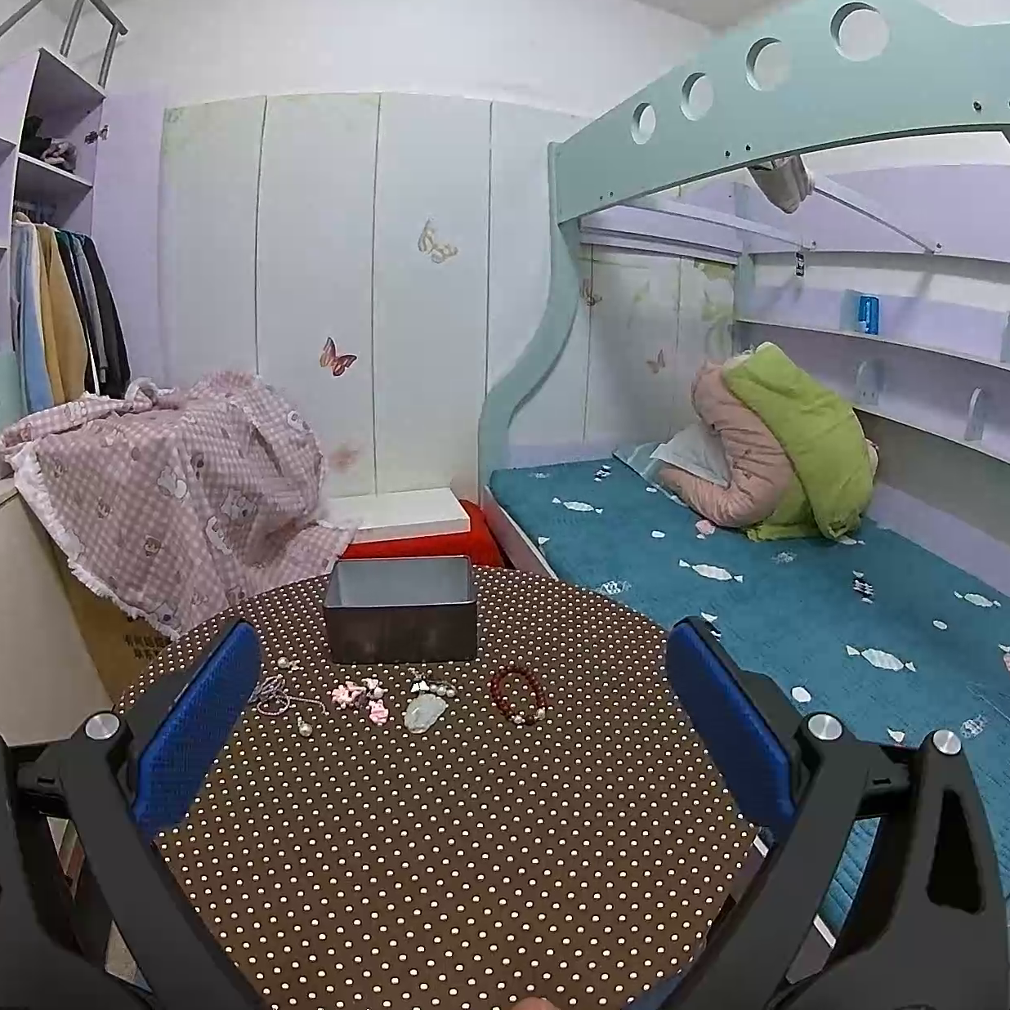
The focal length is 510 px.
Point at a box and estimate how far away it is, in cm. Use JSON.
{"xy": [400, 610], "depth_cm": 44.2}
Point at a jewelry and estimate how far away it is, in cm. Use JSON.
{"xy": [377, 712], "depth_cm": 39.2}
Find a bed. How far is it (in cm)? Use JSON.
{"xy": [831, 627], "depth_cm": 84.9}
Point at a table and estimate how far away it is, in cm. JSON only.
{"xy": [447, 832], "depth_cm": 28.0}
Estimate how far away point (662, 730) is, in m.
0.358
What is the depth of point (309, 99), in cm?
130.3
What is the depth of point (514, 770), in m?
0.334
